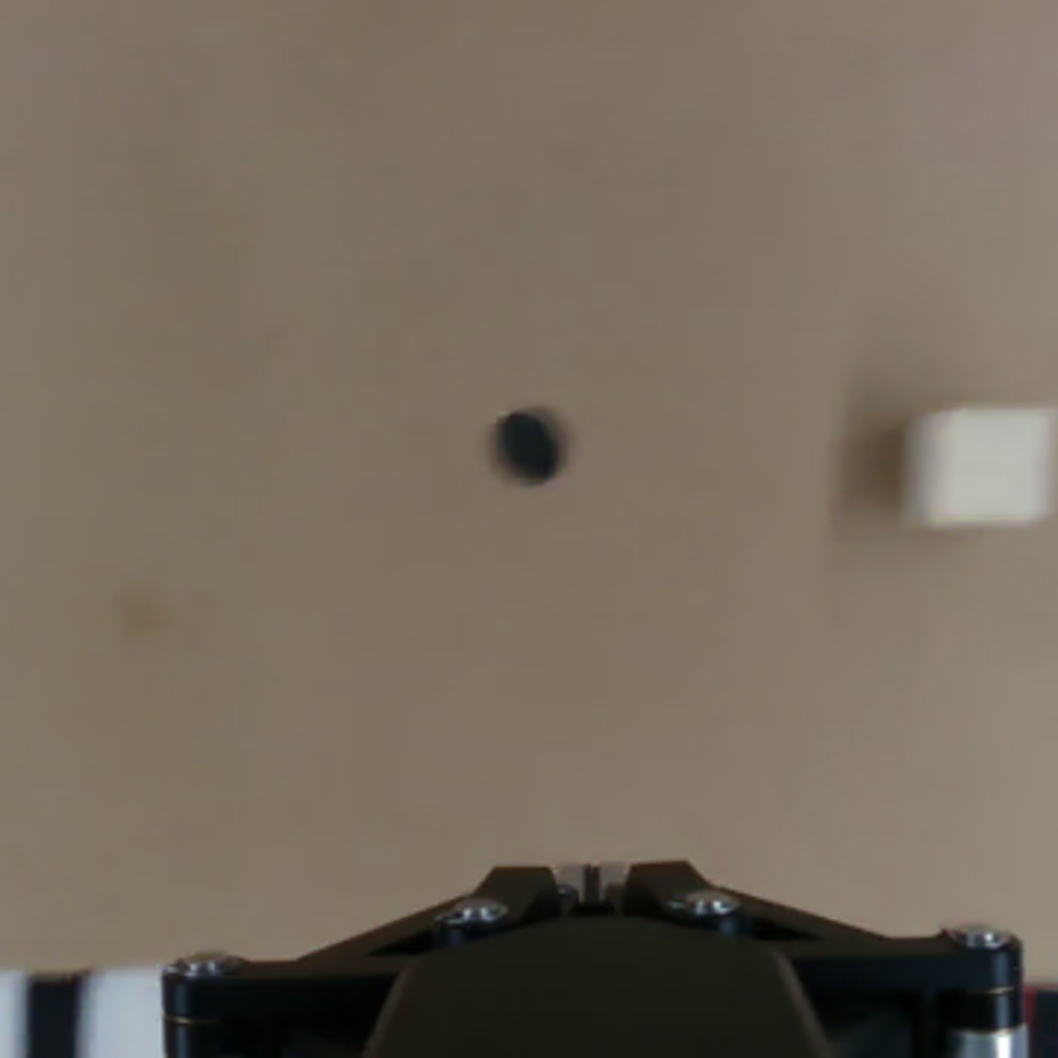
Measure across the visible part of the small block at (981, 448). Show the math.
True size ~ 3.3 cm
Edge pixels: (981, 407), (981, 524)
Size in pixels = 524 - 407 = 117 px
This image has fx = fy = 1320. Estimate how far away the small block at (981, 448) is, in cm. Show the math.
Distance = focal length * true size / size in pixels = 1320 * 3.3 / 117 = 37.2 cm
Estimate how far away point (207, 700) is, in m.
0.397
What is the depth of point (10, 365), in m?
0.389
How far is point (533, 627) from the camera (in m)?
0.399
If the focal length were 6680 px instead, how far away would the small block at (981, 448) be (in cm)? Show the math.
Distance = focal length * true size / size in pixels = 6680 * 3.3 / 117 = 188.4 cm
